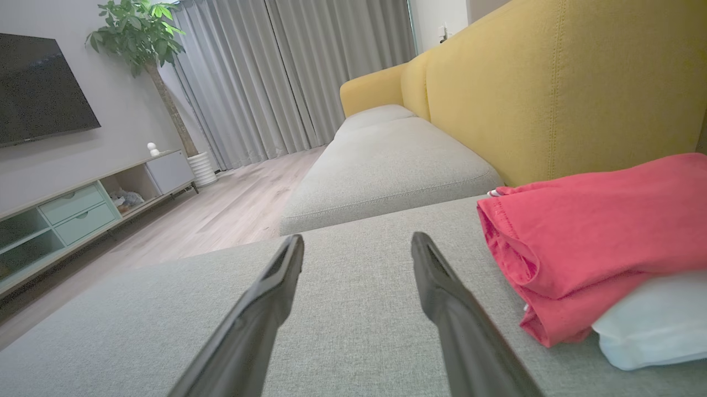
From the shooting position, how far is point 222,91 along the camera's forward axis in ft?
11.48

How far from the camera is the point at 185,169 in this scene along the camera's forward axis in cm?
279.8

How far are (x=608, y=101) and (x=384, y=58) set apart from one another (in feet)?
10.85

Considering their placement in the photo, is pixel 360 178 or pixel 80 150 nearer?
pixel 360 178

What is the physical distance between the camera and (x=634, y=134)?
1.489ft

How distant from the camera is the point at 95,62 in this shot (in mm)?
2369

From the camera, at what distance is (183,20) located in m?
3.17

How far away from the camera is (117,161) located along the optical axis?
2.41 m

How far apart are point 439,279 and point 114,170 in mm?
2839

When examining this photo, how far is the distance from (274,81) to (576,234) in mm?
3871

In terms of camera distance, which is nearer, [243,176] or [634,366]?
[634,366]

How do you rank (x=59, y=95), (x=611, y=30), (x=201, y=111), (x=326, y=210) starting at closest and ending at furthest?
(x=611, y=30) < (x=326, y=210) < (x=59, y=95) < (x=201, y=111)

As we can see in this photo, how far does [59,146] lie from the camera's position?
1970mm

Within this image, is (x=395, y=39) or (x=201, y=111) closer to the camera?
(x=395, y=39)

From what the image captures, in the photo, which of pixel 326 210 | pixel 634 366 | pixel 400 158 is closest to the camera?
pixel 634 366

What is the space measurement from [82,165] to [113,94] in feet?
2.83

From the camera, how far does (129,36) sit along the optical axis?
2.49m

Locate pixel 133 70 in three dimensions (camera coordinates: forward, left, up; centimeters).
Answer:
(272.9, 228.9, 156.7)

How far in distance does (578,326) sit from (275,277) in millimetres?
184

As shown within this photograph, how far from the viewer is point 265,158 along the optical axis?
3856 mm

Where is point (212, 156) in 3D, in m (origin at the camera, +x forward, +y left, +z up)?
(3.890, 2.030, 0.919)

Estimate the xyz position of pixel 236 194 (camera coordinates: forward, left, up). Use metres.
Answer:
(2.460, 1.069, 0.238)

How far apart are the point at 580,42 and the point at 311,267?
0.55 metres
